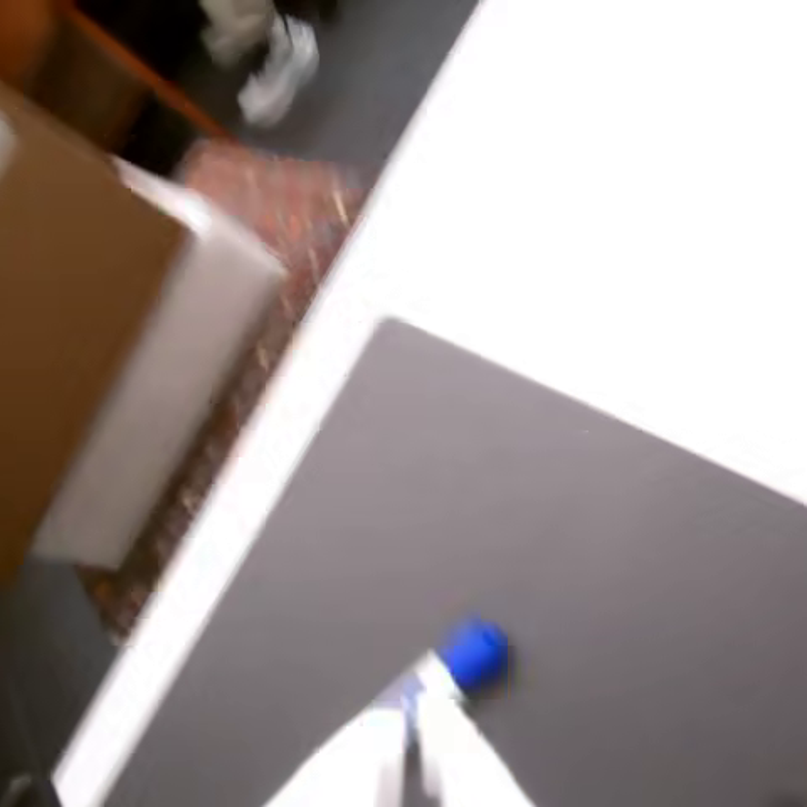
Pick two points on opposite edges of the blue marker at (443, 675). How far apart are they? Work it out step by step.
True size ≈ 2.5 cm
Edges: (426, 656), (463, 699)
Size in the image = √((463 - 426)² + (699 - 656)²) = 57 px
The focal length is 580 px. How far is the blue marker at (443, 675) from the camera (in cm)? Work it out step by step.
Depth = focal length · true size / size in the image = 580 · 2.5 / 57 = 25.4 cm
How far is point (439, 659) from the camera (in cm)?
27.2
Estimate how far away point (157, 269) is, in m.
0.68
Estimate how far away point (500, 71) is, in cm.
33.8
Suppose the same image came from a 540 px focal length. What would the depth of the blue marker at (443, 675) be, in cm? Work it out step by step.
Depth = focal length · true size / size in the image = 540 · 2.5 / 57 = 23.7 cm
